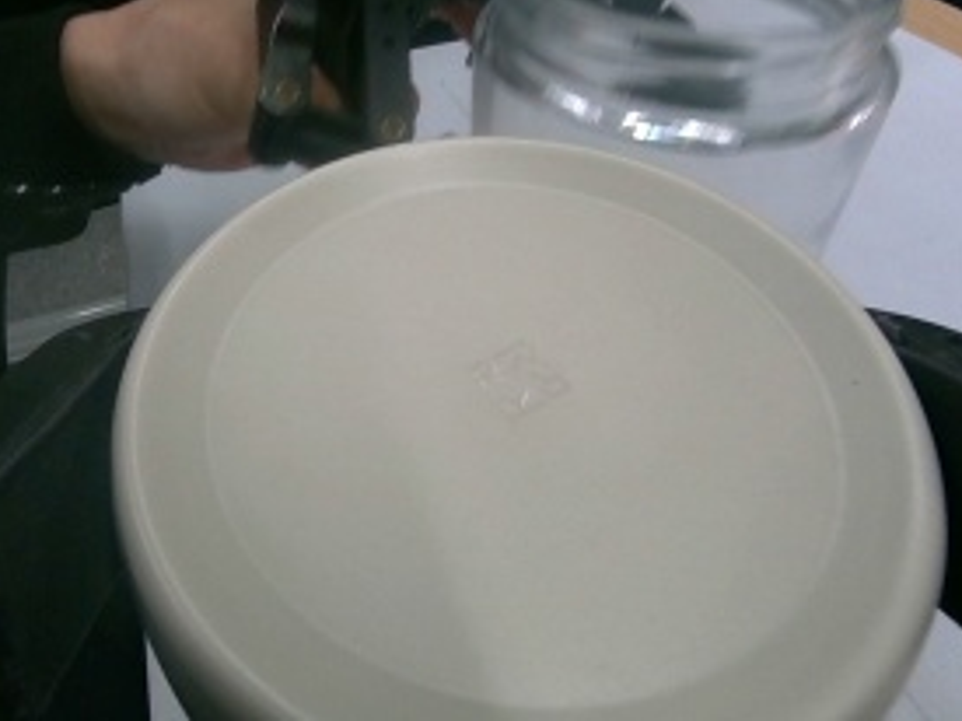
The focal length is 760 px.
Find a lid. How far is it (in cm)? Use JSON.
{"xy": [529, 446], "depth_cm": 7.1}
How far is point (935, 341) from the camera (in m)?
0.08
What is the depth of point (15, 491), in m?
0.06
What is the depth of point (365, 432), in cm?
7.1
